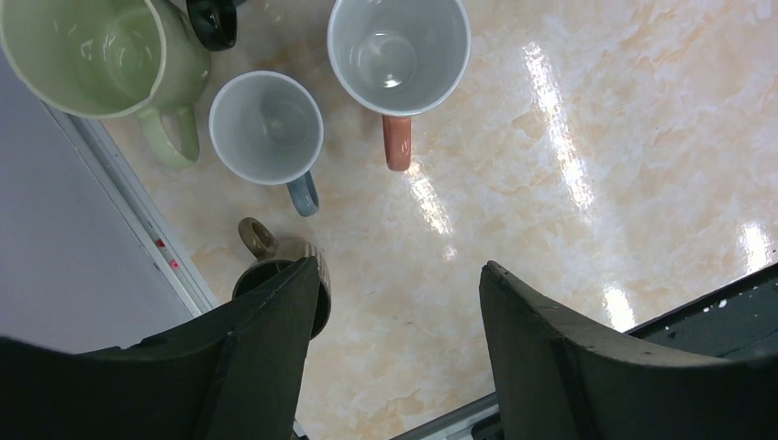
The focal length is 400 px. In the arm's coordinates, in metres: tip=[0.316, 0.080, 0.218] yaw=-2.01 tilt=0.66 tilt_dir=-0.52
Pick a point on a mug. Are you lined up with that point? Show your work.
Mug: at (109, 57)
Where the gripper would land if lowered straight down: (382, 194)
Error right in the image ≈ -0.208 m
Error up in the image ≈ 0.110 m
Image right, in the arm's axes = (cos(yaw), sin(yaw)) = (cos(-2.01), sin(-2.01)) = (-0.425, -0.905)
Image up, in the arm's axes = (-sin(yaw), cos(yaw)) = (0.905, -0.425)
Move = error right × image right + error up × image up = -0.208 × (-0.425, -0.905) + 0.110 × (0.905, -0.425) = (0.188, 0.141) m
Target = tip + move = (0.316, 0.080) + (0.188, 0.141) = (0.504, 0.221) m
Distance to move = √(0.188² + 0.141²) = 0.235 m
Lined up (within 0.02 m)? 0.235 ≥ 0.02, so no
